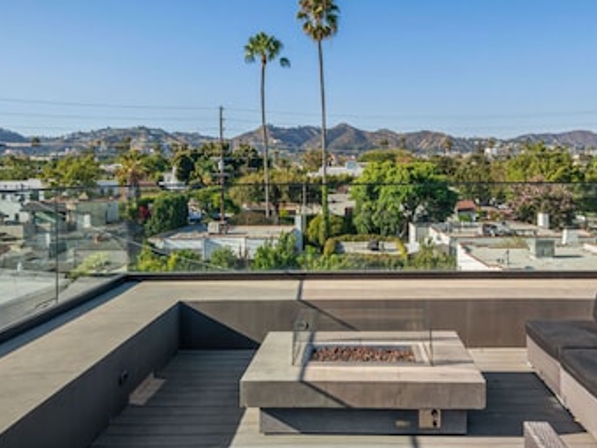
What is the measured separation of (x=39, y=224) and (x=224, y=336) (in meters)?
1.73

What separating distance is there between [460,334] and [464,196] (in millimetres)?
1795

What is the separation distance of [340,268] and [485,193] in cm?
178

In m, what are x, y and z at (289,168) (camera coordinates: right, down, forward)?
(-0.68, -5.13, 58.90)

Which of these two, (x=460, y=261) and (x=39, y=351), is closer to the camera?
(x=39, y=351)

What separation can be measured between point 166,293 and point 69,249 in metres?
0.98

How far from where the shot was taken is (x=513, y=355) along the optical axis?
5152 mm

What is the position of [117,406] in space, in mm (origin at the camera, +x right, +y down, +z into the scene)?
(-1108, 1131, 4091)

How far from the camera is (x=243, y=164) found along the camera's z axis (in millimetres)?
57640

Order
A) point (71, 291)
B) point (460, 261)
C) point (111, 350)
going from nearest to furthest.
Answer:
point (111, 350) < point (71, 291) < point (460, 261)

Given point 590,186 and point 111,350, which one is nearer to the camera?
point 111,350

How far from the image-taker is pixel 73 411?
3425 millimetres

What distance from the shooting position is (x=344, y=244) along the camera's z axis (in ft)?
22.9

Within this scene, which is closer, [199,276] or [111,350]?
[111,350]

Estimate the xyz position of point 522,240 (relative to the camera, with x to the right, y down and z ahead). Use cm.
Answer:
(237, 18, 645)

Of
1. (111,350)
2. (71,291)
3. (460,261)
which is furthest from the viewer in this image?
(460,261)

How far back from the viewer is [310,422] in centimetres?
372

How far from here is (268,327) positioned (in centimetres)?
559

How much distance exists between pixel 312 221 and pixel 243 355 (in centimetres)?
209

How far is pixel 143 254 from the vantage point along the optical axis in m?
6.95

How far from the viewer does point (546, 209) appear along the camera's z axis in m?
6.38

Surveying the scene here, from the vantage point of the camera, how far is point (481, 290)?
5.93 metres

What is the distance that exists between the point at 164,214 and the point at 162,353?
2244 mm
